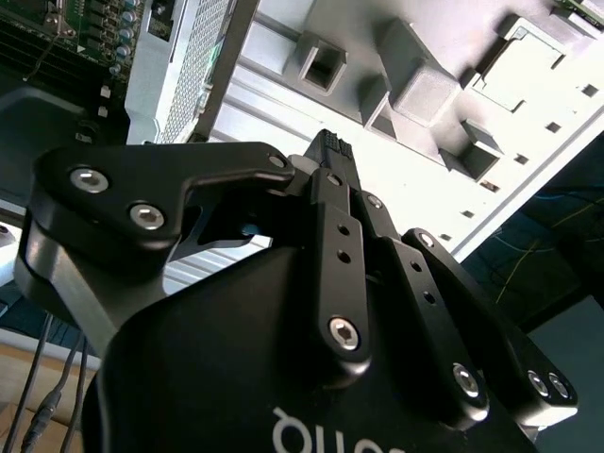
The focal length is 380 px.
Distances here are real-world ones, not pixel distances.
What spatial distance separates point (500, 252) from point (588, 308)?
18.64 inches

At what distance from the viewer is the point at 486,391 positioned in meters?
0.076

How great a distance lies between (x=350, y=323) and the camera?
2.90 inches

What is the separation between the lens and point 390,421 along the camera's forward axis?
0.068m

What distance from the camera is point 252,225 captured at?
114 mm

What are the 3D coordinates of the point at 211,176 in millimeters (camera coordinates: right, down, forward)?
(-23, -12, 96)

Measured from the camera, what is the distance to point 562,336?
1630 mm

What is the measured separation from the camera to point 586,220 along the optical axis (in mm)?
1377

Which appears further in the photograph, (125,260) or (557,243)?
(557,243)

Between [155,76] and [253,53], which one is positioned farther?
[253,53]

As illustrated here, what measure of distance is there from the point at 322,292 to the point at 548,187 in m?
1.506

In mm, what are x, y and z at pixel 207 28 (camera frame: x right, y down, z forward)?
(-56, -119, 225)

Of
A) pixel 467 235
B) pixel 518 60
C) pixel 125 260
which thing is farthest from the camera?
pixel 467 235

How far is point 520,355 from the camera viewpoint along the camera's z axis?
95 millimetres

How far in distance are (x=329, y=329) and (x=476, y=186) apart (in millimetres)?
390

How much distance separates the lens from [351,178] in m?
0.143

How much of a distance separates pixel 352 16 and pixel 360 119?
0.298ft

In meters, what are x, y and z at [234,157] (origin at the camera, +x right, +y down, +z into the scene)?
(-0.019, -0.020, 0.109)

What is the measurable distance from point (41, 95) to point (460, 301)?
39.0cm

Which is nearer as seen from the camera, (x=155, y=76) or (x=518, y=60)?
(x=155, y=76)

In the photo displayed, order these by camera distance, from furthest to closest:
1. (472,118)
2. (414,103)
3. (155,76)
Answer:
(472,118) > (414,103) > (155,76)

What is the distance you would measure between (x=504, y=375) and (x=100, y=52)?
0.366 metres

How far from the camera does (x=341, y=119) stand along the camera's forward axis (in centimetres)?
36.5
